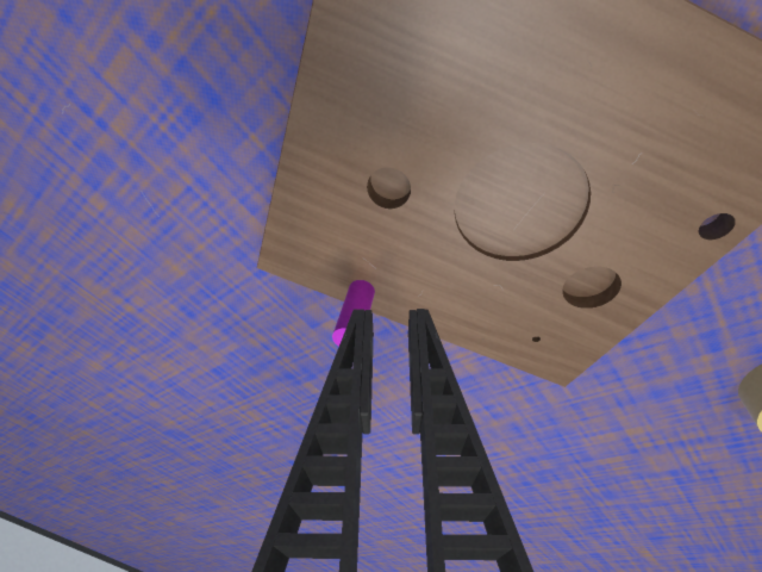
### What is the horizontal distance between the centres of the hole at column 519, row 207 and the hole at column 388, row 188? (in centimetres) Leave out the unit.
5.5

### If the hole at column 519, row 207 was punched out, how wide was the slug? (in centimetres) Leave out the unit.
5.3

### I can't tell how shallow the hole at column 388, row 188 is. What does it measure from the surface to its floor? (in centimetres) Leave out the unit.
0.9

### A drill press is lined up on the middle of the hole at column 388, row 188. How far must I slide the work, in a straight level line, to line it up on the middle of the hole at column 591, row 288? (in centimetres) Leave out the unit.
10.4

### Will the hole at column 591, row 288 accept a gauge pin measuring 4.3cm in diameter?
Nope.

